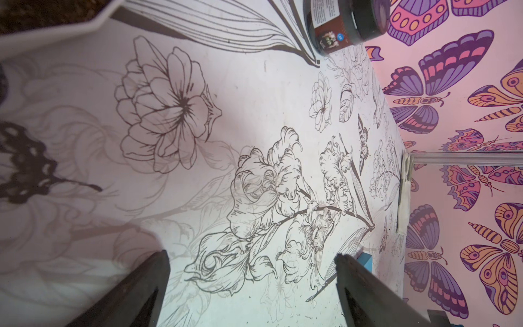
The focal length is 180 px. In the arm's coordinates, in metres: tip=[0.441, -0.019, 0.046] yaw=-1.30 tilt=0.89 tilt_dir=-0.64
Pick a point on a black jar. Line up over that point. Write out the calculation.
Black jar: pixel (347, 22)
Spot straight below the gripper: (220, 244)
Error right in the picture ≈ 0.105 m
Error up in the picture ≈ 0.169 m
Picture right, in the arm's axes = (cos(yaw), sin(yaw)) = (cos(-1.30), sin(-1.30)) = (0.267, -0.964)
Picture up, in the arm's axes = (-sin(yaw), cos(yaw)) = (0.964, 0.267)
Move = error right * picture right + error up * picture up = 0.105 * (0.267, -0.964) + 0.169 * (0.964, 0.267) = (0.191, -0.056) m
New position = tip + move = (0.441, -0.019) + (0.191, -0.056) = (0.632, -0.075) m
Length of the move = sqrt(0.191^2 + (-0.056)^2) = 0.199 m
Already lined up (within 0.02 m)? 0.199 >= 0.02, so no
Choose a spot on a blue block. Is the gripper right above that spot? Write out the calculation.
Blue block: pixel (365, 258)
Spot straight below the gripper: (220, 244)
Error right in the picture ≈ 0.302 m
Error up in the picture ≈ -0.106 m
Picture right, in the arm's axes = (cos(yaw), sin(yaw)) = (cos(-1.30), sin(-1.30)) = (0.267, -0.964)
Picture up, in the arm's axes = (-sin(yaw), cos(yaw)) = (0.964, 0.267)
Move = error right * picture right + error up * picture up = 0.302 * (0.267, -0.964) + (-0.106) * (0.964, 0.267) = (-0.022, -0.319) m
New position = tip + move = (0.441, -0.019) + (-0.022, -0.319) = (0.419, -0.338) m
Length of the move = sqrt((-0.022)^2 + (-0.319)^2) = 0.320 m
Lined up (within 0.02 m)? 0.320 >= 0.02, so no
